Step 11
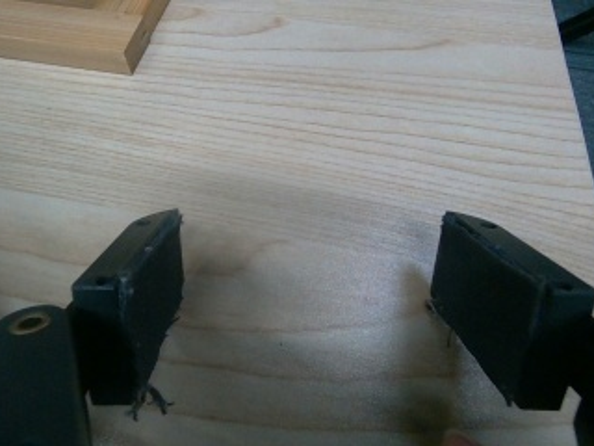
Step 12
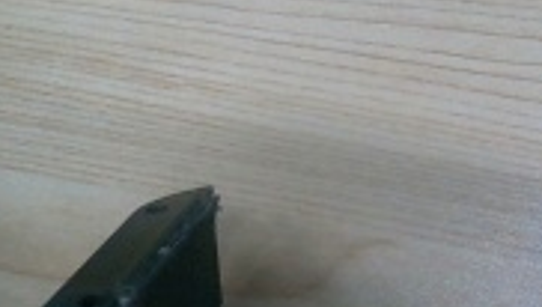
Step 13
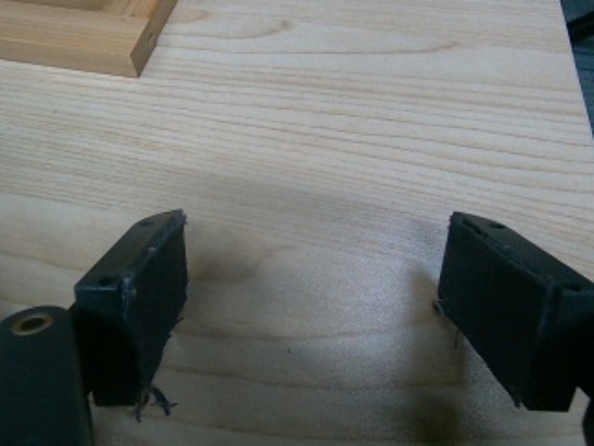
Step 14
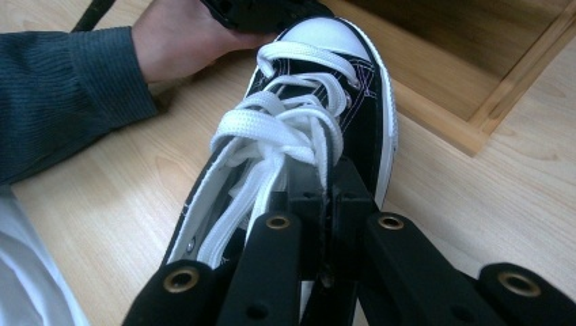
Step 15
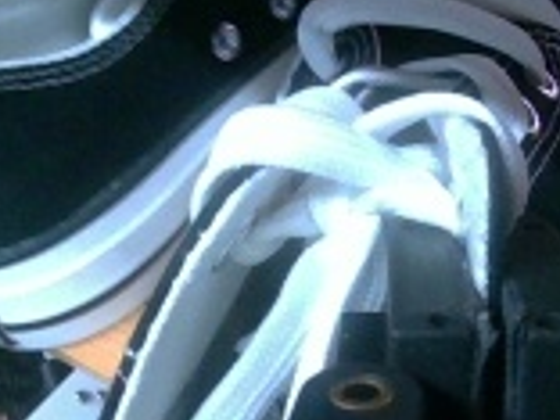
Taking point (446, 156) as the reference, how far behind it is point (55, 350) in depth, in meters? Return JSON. {"result_m": 0.084}
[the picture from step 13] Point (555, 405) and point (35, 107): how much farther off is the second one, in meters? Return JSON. {"result_m": 0.063}
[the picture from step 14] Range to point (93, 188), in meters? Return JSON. {"result_m": 0.287}
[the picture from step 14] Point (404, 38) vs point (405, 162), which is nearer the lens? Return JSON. {"result": "point (405, 162)"}
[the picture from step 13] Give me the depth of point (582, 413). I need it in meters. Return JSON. {"result_m": 0.083}
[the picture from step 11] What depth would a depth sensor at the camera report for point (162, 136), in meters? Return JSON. {"result_m": 0.128}
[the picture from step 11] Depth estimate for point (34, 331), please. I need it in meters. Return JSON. {"result_m": 0.057}
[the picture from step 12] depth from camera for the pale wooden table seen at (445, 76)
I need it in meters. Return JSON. {"result_m": 0.129}
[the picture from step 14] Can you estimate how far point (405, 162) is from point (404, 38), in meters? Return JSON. {"result_m": 0.135}
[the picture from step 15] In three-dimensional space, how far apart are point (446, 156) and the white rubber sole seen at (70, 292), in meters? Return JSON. {"result_m": 0.102}
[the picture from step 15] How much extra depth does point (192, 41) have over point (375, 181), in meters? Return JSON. {"result_m": 0.078}
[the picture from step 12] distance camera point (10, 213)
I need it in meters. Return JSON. {"result_m": 0.122}
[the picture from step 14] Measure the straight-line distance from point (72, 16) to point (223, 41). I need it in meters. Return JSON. {"result_m": 0.297}
